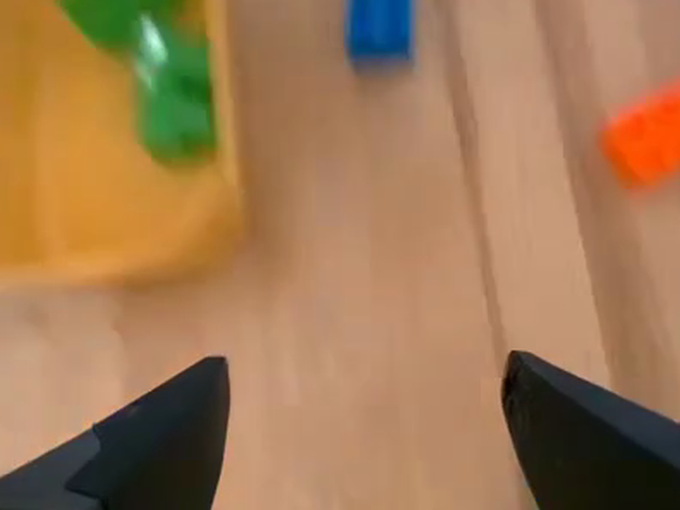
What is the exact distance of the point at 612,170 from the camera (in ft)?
0.888

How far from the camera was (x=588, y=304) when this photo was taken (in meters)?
0.262

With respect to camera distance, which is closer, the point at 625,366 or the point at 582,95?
the point at 625,366

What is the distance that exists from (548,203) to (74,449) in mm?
251

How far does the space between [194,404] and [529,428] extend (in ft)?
0.182

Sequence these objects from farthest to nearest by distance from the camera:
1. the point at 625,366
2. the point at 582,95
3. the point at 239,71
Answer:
the point at 239,71, the point at 582,95, the point at 625,366

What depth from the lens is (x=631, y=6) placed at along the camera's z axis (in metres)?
0.283

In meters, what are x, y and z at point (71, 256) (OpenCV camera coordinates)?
(-0.147, 0.001, 0.299)

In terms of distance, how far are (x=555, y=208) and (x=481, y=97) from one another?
6.7cm

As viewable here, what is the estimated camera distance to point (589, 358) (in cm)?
25.7

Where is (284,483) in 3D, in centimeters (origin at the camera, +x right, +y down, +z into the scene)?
(-2.8, 11.2, 26.7)

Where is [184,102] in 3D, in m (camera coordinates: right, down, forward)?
(-0.078, -0.077, 0.280)

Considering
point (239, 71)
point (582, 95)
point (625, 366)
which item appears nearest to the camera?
point (625, 366)

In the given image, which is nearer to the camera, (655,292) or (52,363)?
(655,292)

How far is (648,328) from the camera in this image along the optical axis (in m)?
0.256

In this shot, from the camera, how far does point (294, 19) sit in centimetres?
31.0

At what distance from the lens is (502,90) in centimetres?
28.6

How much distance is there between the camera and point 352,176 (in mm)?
289

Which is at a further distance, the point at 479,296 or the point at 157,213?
the point at 157,213

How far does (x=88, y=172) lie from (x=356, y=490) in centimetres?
22.3

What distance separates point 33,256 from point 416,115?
215mm

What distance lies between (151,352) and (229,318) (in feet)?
0.151

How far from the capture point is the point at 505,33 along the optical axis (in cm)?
29.0
